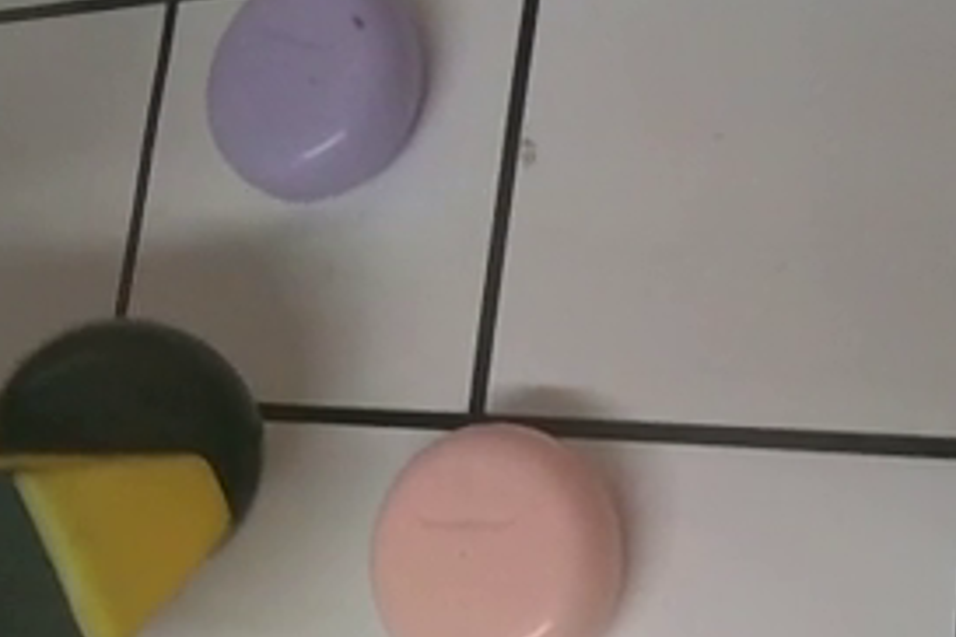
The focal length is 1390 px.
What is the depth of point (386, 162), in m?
0.289
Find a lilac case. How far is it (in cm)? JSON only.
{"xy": [313, 82], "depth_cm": 28.2}
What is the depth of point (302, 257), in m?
0.301
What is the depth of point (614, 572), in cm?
24.8
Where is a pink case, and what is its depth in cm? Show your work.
Pixel: (495, 558)
Opposite edges: (372, 558), (628, 558)
Size in pixels = 628 - 372 = 256 px
Real size ≈ 4.8 cm
Depth = focal length × real size / size in pixels = 1390 × 4.8 / 256 = 26.1 cm
